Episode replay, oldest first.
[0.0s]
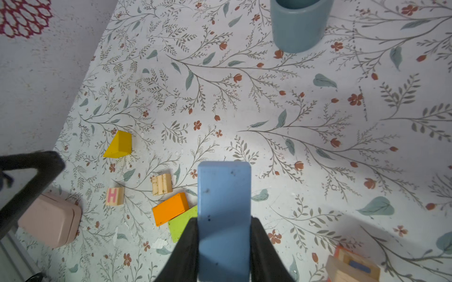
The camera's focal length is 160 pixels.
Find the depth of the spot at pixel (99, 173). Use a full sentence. From the lens, the spot at pixel (99, 173) is about 34.0 centimetres away.
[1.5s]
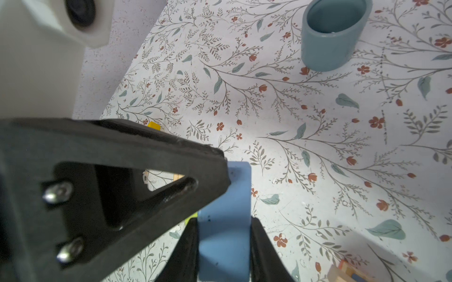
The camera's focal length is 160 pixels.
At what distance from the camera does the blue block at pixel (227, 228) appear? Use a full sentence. The range from the camera to the blue block at pixel (227, 228) is 8.2 centimetres.
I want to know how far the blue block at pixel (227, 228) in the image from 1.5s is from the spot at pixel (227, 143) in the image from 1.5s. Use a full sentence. The straight-line distance between the blue block at pixel (227, 228) in the image from 1.5s and the spot at pixel (227, 143) in the image from 1.5s is 21.4 centimetres.
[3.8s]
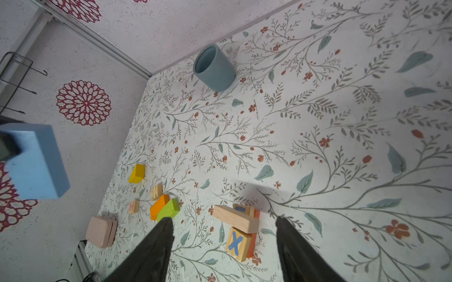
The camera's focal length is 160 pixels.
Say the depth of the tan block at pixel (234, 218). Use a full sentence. Seen from the camera, the tan block at pixel (234, 218) lies at a depth of 20.1 centimetres.
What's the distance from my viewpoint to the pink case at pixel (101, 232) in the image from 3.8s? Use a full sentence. Judging by eye, the pink case at pixel (101, 232) in the image from 3.8s is 47.6 centimetres from the camera.
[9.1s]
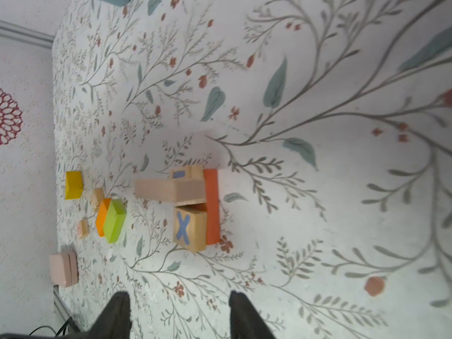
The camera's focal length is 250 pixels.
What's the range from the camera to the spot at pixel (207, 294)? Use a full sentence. Along the camera's viewing axis, the spot at pixel (207, 294) is 22.9 centimetres out.
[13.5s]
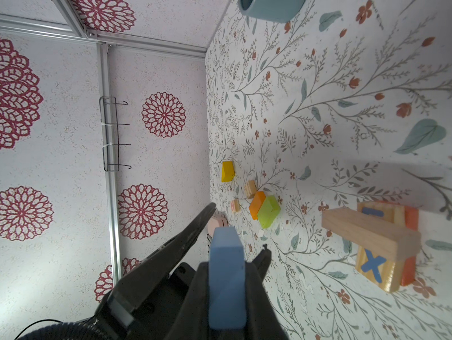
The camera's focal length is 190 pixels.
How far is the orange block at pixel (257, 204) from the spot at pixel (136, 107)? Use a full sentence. In the real scene, the orange block at pixel (257, 204) and the spot at pixel (136, 107) are separated by 61.1 centimetres, point to point.
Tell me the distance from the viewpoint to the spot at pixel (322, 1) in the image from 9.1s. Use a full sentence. The depth at the spot at pixel (322, 1) in the image from 9.1s is 15.9 centimetres.
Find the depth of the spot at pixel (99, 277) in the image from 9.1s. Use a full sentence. From the lens, the spot at pixel (99, 277) in the image from 9.1s is about 41.8 centimetres away.
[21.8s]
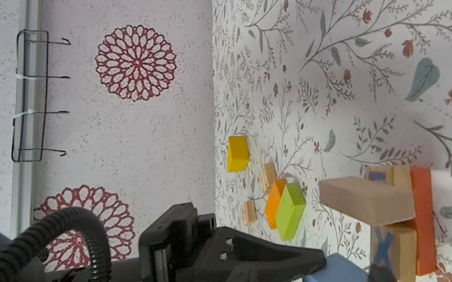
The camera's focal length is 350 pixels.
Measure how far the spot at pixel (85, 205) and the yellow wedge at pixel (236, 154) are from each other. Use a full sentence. A string stretched from the spot at pixel (85, 205) to the yellow wedge at pixel (236, 154) would measure 42.3 centimetres.
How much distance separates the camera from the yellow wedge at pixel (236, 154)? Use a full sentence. Relative to the camera, the yellow wedge at pixel (236, 154) sits at a depth of 58.1 centimetres.
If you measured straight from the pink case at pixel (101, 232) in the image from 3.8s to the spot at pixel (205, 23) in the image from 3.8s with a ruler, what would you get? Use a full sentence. The pink case at pixel (101, 232) in the image from 3.8s and the spot at pixel (205, 23) in the image from 3.8s are 68.0 centimetres apart.
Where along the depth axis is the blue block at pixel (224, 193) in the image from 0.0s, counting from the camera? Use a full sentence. From where the picture was taken, the blue block at pixel (224, 193) in the image from 0.0s is about 8.2 centimetres away.
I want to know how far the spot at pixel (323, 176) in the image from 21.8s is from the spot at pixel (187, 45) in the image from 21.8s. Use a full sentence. The distance of the spot at pixel (323, 176) in the image from 21.8s from the spot at pixel (187, 45) in the image from 21.8s is about 64.5 centimetres.
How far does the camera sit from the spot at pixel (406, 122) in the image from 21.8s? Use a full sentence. Seen from the camera, the spot at pixel (406, 122) in the image from 21.8s lies at a depth of 21.9 centimetres.
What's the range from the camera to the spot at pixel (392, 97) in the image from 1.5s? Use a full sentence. In camera coordinates, the spot at pixel (392, 97) in the image from 1.5s has a depth of 21.7 centimetres.
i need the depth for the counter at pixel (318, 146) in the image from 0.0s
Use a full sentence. The depth at the counter at pixel (318, 146) in the image from 0.0s is 21.3 centimetres.
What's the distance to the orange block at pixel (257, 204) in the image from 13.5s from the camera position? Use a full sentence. The camera is separated from the orange block at pixel (257, 204) in the image from 13.5s by 38.3 centimetres.
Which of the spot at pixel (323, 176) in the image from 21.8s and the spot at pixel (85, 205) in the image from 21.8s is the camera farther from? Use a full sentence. Of the pair the spot at pixel (323, 176) in the image from 21.8s and the spot at pixel (85, 205) in the image from 21.8s, the one farther out is the spot at pixel (85, 205) in the image from 21.8s.
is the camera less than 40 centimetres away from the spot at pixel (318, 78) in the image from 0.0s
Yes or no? Yes.
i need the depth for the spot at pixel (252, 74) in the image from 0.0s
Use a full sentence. Along the camera's viewing axis, the spot at pixel (252, 74) in the image from 0.0s is 26.8 centimetres out.
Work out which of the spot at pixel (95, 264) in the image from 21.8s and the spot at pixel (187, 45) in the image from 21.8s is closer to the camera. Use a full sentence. In the depth comparison of the spot at pixel (95, 264) in the image from 21.8s and the spot at pixel (187, 45) in the image from 21.8s, the closer one is the spot at pixel (95, 264) in the image from 21.8s.
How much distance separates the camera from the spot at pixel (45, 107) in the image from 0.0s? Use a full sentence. The distance between the lens and the spot at pixel (45, 107) in the image from 0.0s is 43.6 centimetres.
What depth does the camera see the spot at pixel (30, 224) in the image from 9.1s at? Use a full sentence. Measured from the camera, the spot at pixel (30, 224) in the image from 9.1s is 64.8 centimetres away.
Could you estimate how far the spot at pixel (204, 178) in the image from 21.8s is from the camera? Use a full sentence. The estimated depth of the spot at pixel (204, 178) in the image from 21.8s from the camera is 91.4 centimetres.
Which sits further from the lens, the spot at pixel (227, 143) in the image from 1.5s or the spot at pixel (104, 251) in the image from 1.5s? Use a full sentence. Given the spot at pixel (104, 251) in the image from 1.5s and the spot at pixel (227, 143) in the image from 1.5s, the farther one from the lens is the spot at pixel (227, 143) in the image from 1.5s.
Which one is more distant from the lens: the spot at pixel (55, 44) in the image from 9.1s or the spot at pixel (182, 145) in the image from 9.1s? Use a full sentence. Seen from the camera, of the spot at pixel (55, 44) in the image from 9.1s and the spot at pixel (182, 145) in the image from 9.1s the further one is the spot at pixel (55, 44) in the image from 9.1s.
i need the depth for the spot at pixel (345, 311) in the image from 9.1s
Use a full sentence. The z-distance from the camera to the spot at pixel (345, 311) in the image from 9.1s is 15.6 centimetres.
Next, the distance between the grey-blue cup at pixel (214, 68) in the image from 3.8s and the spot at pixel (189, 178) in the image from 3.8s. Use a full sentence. Going straight from the grey-blue cup at pixel (214, 68) in the image from 3.8s to the spot at pixel (189, 178) in the image from 3.8s covers 23.6 centimetres.
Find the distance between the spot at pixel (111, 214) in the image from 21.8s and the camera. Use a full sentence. The spot at pixel (111, 214) in the image from 21.8s has a depth from the camera of 87.0 centimetres.
